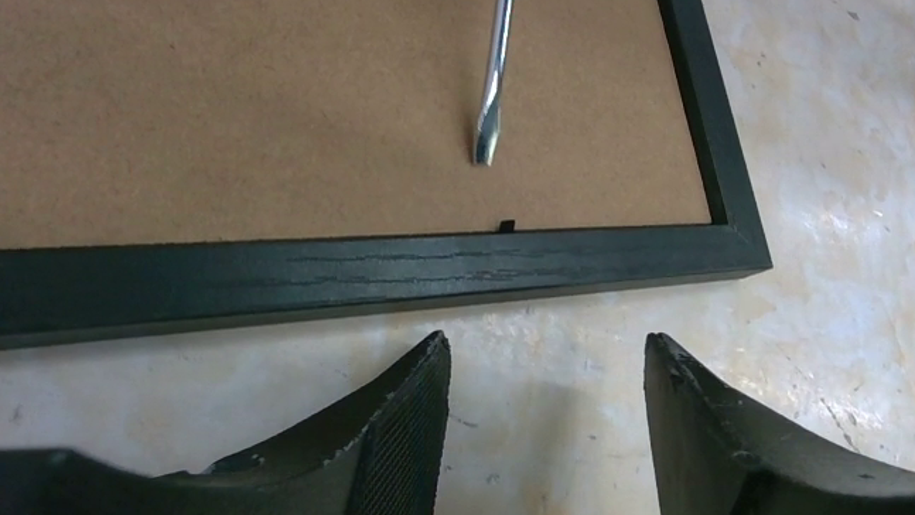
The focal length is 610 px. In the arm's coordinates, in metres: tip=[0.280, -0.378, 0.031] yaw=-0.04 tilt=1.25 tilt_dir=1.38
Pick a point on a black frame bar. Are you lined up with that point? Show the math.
Black frame bar: at (27, 297)
Spot straight below the gripper: (522, 362)
Error right in the image ~ -0.104 m
Error up in the image ~ 0.001 m
Image right, in the arm's axes = (cos(yaw), sin(yaw)) = (cos(-0.04), sin(-0.04)) = (0.999, -0.040)
Image up, in the arm's axes = (-sin(yaw), cos(yaw)) = (0.040, 0.999)
Move = error right * image right + error up * image up = -0.104 * (0.999, -0.040) + 0.001 * (0.040, 0.999) = (-0.104, 0.005) m
New position = tip + move = (0.280, -0.378) + (-0.104, 0.005) = (0.176, -0.373) m
Distance to move = sqrt((-0.104)**2 + 0.005**2) = 0.104 m
Lined up (within 0.02 m)? 0.104 >= 0.02, so no
